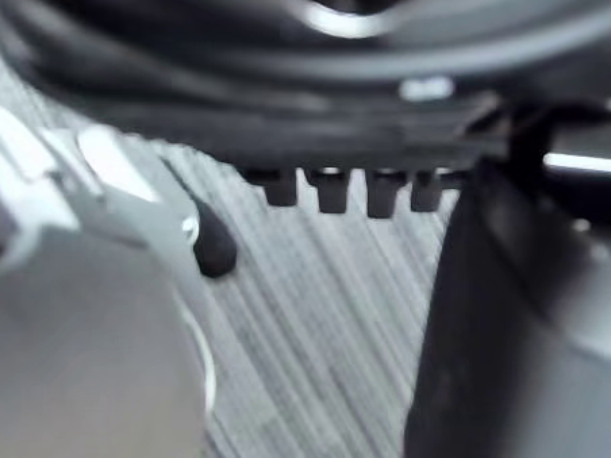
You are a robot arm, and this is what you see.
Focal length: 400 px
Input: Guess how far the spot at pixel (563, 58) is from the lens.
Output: approx. 4.2 cm
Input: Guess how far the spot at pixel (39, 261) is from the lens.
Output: approx. 14.8 cm
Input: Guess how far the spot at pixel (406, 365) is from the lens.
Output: approx. 63.4 cm
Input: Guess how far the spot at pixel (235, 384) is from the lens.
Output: approx. 57.5 cm
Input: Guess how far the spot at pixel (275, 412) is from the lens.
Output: approx. 58.6 cm
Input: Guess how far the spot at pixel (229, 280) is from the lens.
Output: approx. 57.5 cm
